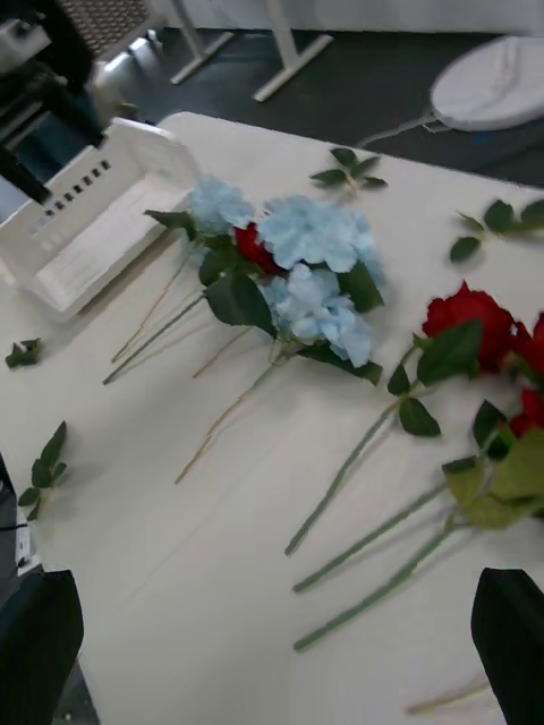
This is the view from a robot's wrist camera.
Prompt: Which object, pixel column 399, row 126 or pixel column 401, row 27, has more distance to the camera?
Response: Pixel column 401, row 27.

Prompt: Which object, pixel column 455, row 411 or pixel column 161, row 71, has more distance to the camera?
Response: Pixel column 161, row 71.

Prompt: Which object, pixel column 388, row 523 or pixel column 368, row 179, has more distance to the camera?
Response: Pixel column 368, row 179.

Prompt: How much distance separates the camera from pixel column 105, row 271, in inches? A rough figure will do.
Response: 29 inches.

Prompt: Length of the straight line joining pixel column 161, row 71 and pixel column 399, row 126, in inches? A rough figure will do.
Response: 94 inches.

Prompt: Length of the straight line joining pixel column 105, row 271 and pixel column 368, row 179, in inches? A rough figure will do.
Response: 17 inches.

